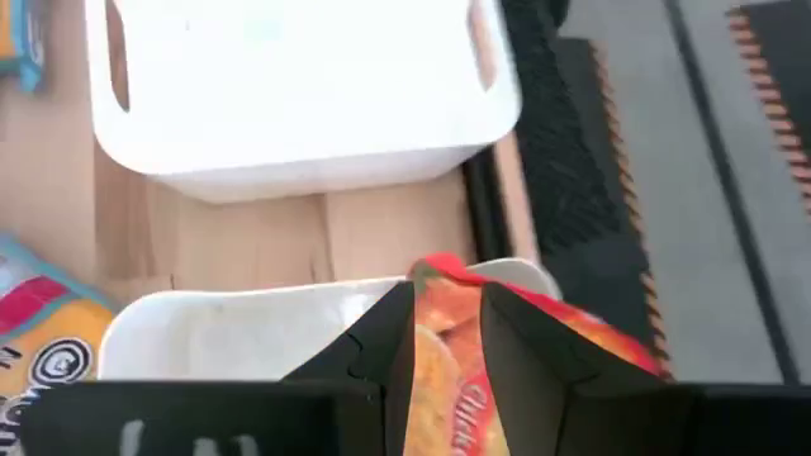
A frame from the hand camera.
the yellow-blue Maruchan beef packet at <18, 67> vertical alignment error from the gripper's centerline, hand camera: up by 6.3 centimeters
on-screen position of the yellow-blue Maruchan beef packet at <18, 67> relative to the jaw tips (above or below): above
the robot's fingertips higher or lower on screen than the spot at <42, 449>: higher
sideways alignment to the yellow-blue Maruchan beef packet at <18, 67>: left by 22.9 centimeters
